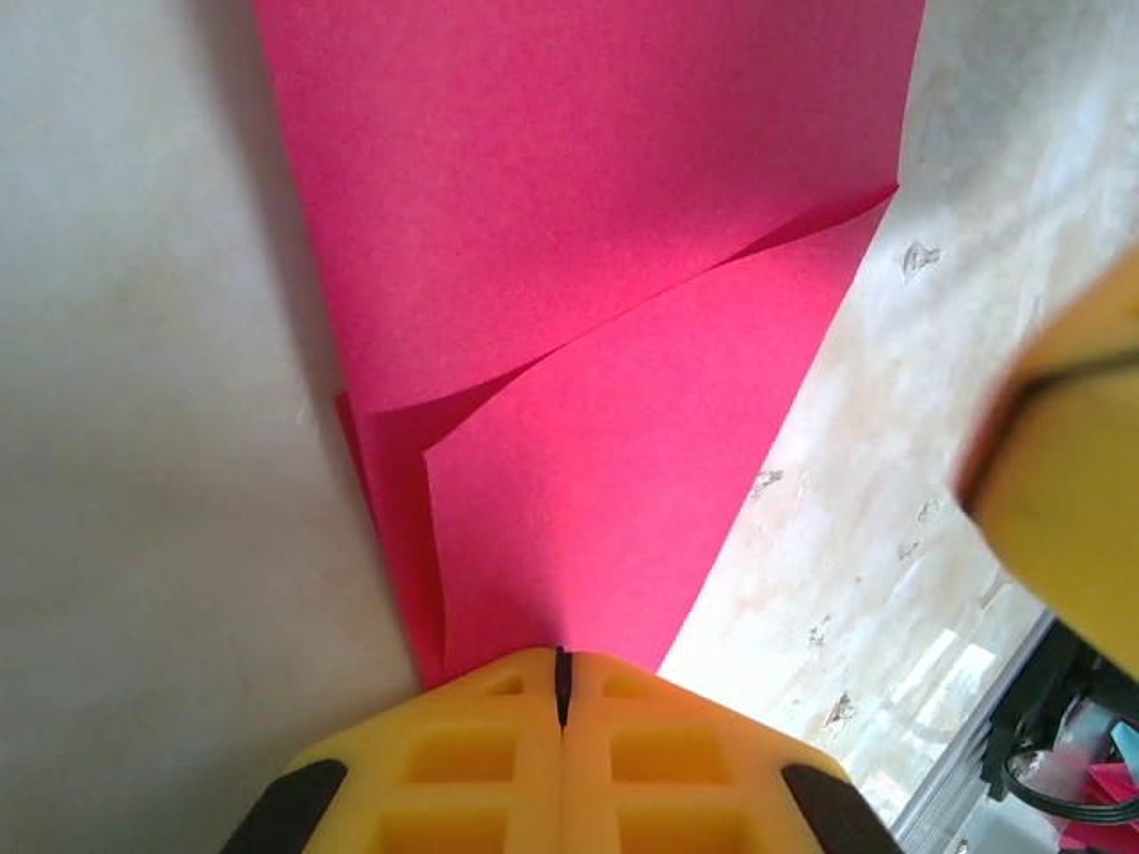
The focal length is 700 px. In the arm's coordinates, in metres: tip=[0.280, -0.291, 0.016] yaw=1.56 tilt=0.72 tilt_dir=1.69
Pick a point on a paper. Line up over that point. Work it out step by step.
Paper: pixel (588, 214)
Where the gripper would land: (550, 677)
Error right in the picture: about 0.002 m
Error up in the picture: about 0.061 m
Picture right, in the arm's axes = (cos(yaw), sin(yaw)) = (cos(1.56), sin(1.56)) = (0.011, 1.000)
Picture up, in the arm's axes = (-sin(yaw), cos(yaw)) = (-1.000, 0.011)
Move = error right * picture right + error up * picture up = 0.002 * (0.011, 1.000) + 0.061 * (-1.000, 0.011) = (-0.061, 0.003) m
Goal = tip + move = (0.280, -0.291) + (-0.061, 0.003) = (0.219, -0.288) m
Length of the move = sqrt((-0.061)^2 + 0.003^2) = 0.061 m
Lined up before the move (within 0.02 m)? 0.061 >= 0.02, so no
